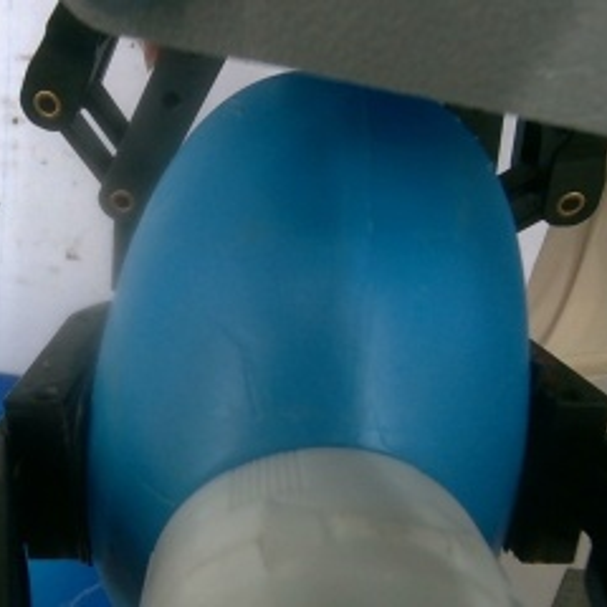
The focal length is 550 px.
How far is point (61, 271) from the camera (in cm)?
31.5
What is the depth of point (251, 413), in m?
0.065
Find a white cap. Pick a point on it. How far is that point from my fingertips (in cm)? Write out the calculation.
Where the fingertips would meet: at (272, 340), depth: about 11.4 cm
White cap: at (319, 527), depth: about 5.3 cm
Forward = object depth - fingertip depth = 5.3 - 11.4 = -6.1 cm
Right of the fingertips: about 0.0 cm
Down from the fingertips: about 1.4 cm
Distance = sqrt(forward^2 + right^2 + down^2) = sqrt((-6.1)^2 + 0.0^2 + 1.4^2) = 6.3 cm
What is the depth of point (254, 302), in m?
0.067
